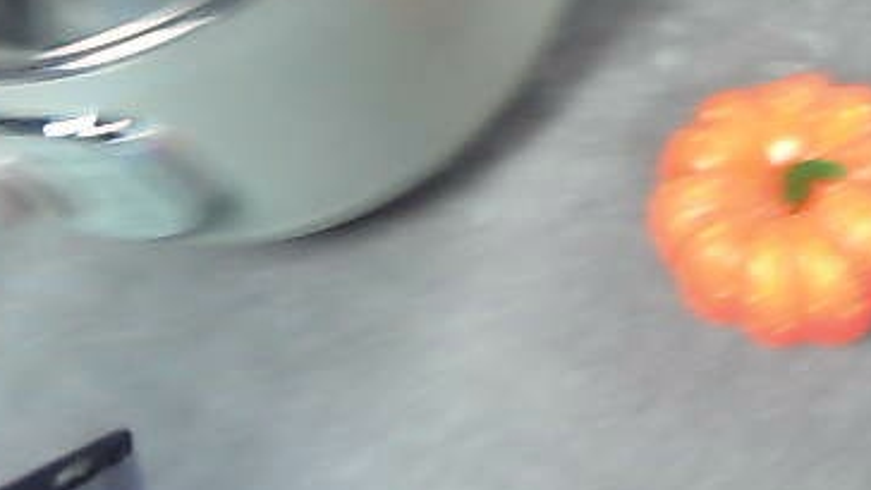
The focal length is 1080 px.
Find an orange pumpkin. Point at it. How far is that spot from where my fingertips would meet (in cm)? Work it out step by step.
Where the fingertips would meet: pixel (520, 460), depth ≈ 13.4 cm
Orange pumpkin: pixel (798, 197), depth ≈ 30.5 cm
Ahead = object depth - fingertip depth = 30.5 - 13.4 = 17.1 cm
Right of the fingertips ≈ 7.8 cm
Down from the fingertips ≈ -4.2 cm
Distance = √(ahead² + right² + down²) = √(17.1² + 7.8² + (-4.2)²) = 19.3 cm
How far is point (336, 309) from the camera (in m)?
0.394
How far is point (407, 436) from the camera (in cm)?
36.7
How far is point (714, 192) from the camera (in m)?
0.314
